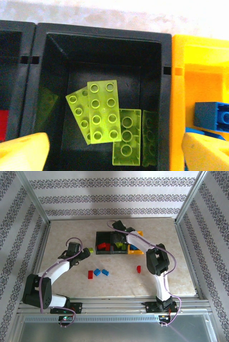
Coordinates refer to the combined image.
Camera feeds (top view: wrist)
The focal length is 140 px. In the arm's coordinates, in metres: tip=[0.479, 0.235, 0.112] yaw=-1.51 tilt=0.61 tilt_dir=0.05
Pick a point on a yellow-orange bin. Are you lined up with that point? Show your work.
Yellow-orange bin: at (200, 60)
Going straight down, the gripper lands at: (114, 129)
Gap right in the image ≈ 0.096 m
Gap up in the image ≈ 0.074 m
Image right, in the arm's axes = (cos(yaw), sin(yaw)) = (cos(-1.51), sin(-1.51)) = (0.061, -0.998)
Image up, in the arm's axes = (-sin(yaw), cos(yaw)) = (0.998, 0.061)
Move = gap right · image right + gap up · image up = 0.096 · (0.061, -0.998) + 0.074 · (0.998, 0.061) = (0.080, -0.091) m
Target = tip + move = (0.479, 0.235) + (0.080, -0.091) = (0.559, 0.144) m
Length of the move = √(0.080² + (-0.091)²) = 0.121 m
Lined up (within 0.02 m)? 0.121 ≥ 0.02, so no
